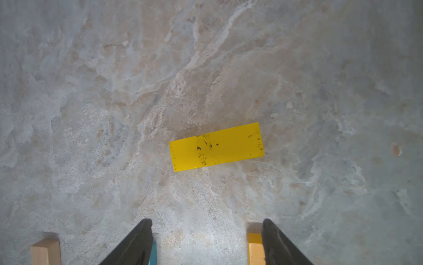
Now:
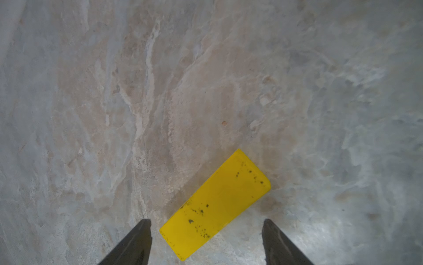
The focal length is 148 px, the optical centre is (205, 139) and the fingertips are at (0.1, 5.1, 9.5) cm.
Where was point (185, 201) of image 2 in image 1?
[196, 136]
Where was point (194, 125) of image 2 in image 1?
[236, 90]
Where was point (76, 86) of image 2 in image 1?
out of view
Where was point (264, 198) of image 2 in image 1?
[251, 163]
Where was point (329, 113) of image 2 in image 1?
[317, 136]
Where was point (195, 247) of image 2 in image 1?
[191, 166]
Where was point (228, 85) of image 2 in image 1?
[275, 80]
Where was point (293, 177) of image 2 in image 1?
[275, 160]
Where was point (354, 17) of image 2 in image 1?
[362, 94]
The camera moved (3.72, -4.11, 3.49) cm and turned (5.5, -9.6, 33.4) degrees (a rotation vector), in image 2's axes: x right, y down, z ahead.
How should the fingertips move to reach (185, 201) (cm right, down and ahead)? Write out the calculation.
Same point in image 1: (196, 136)
Lens distortion: small, but non-square pixels can throw off triangulation
Depth by eye ≈ 12.9 cm
Right of the camera ≈ -1.7 cm
Down from the camera ≈ 5.0 cm
From the fingertips = (right, down, depth) - fingertips = (-1.7, 5.0, 12.9) - (0.1, 5.1, 9.5) = (-1.8, -0.1, 3.4) cm
Would closing now pinch that exact spot? no
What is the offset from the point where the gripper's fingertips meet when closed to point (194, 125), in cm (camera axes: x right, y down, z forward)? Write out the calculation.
Same point in image 1: (236, 90)
Lens distortion: small
Corrected for the turn = (236, 90) rotated by (-5.5, 9.6, -33.4) degrees = (231, 87)
Disparity in y = 87 - 125 = -38 px
Pixels from centre = 87 - 139 = -52 px
Depth = (focal length × move down - pixels from centre × move ahead) / disparity = (148 × (-4.11) - (-52) × 3.49) / (-38) = (-608.28 - (-181.48)) / (-38) = -426.8 / (-38) = 11.2 cm
Right of the camera = (x - centre x) × depth / focal length = (194 - 205) × 11.2 / 148 = -0.8 cm
Down from the camera = (y - centre y) × depth / focal length = (125 - 139) × 11.2 / 148 = -1.1 cm
From the fingertips = (right, down, depth) - fingertips = (-0.8, -1.1, 11.2) - (0.1, 5.1, 9.5) = (-0.9, -6.2, 1.7) cm
Would closing now pinch that exact spot? no
